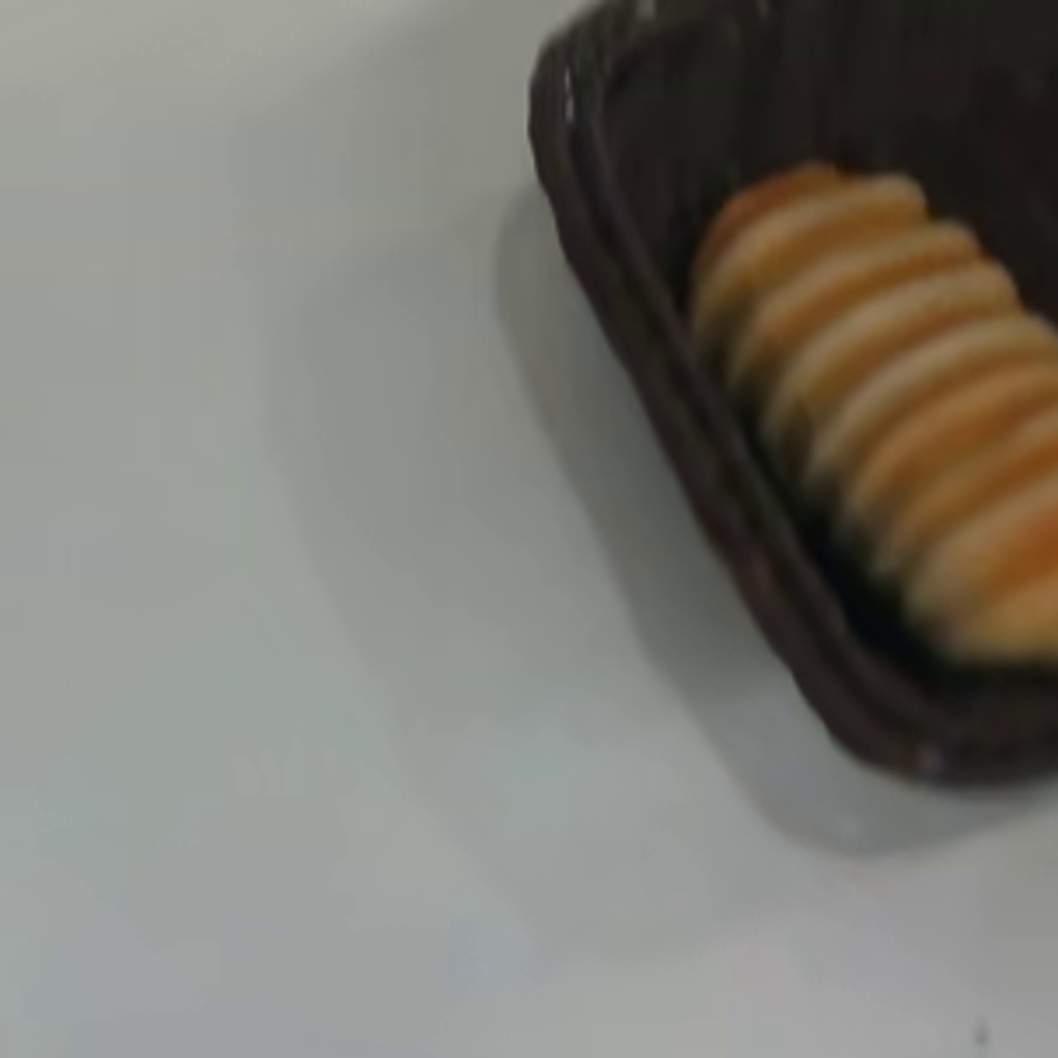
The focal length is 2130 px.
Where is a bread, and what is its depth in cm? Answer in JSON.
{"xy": [972, 459], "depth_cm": 45.4}
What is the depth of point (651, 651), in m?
0.542
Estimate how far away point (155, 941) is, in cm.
54.6
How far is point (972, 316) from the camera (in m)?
0.474
